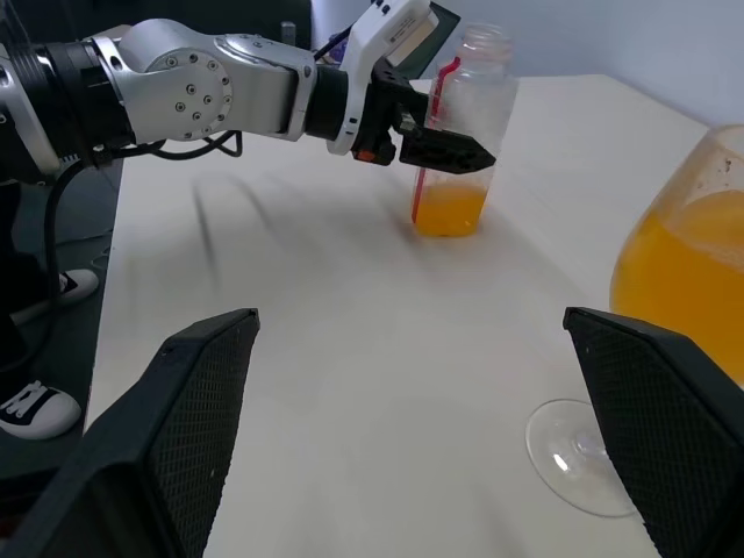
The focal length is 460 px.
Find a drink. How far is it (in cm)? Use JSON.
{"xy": [448, 206], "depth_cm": 37.7}
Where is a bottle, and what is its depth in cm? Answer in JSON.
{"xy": [473, 87], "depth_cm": 30.9}
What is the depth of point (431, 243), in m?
0.389
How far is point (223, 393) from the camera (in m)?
0.082
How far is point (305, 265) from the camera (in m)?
0.358
